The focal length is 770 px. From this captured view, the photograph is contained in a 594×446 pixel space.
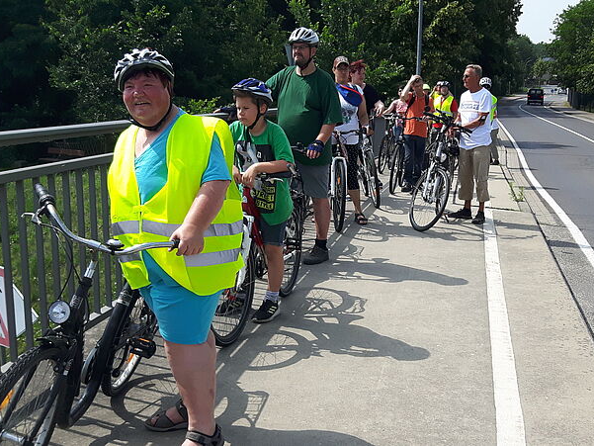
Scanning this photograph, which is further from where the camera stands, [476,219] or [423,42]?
[423,42]

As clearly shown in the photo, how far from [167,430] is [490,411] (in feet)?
5.24

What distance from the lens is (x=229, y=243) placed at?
314 centimetres

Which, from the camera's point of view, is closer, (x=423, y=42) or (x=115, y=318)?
(x=115, y=318)

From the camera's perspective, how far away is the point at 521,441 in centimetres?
353

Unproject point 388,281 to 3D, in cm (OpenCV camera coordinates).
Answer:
(77, 49, 643)

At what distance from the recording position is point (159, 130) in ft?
9.88

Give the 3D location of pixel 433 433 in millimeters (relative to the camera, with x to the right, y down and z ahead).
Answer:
(648, 1001, 3630)

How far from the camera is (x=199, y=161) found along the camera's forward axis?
2.94 meters

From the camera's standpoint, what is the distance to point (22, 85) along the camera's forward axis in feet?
123

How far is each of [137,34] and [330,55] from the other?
14636 mm

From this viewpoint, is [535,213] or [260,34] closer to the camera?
[535,213]

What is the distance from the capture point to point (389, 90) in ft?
70.3

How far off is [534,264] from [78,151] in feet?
14.2

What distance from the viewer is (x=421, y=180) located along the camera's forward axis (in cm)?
877

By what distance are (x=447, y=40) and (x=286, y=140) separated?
2577cm

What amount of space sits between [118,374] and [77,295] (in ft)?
3.12

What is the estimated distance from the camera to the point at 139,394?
4.05 m

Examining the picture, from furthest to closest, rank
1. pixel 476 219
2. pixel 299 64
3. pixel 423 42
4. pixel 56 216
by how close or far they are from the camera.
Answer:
pixel 423 42 > pixel 476 219 > pixel 299 64 > pixel 56 216

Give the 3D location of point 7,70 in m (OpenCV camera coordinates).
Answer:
(-13.27, -7.00, 36.43)

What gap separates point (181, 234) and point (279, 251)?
98.9 inches

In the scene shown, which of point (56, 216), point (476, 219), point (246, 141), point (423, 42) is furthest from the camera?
point (423, 42)

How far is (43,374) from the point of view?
2956 millimetres
